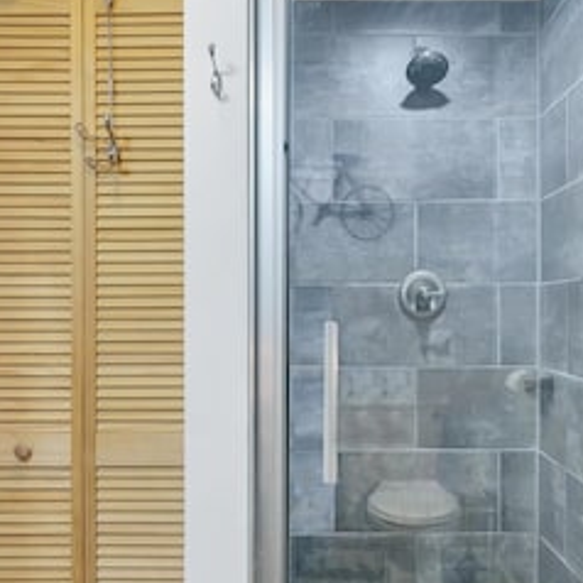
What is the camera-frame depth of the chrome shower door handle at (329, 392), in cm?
164.1
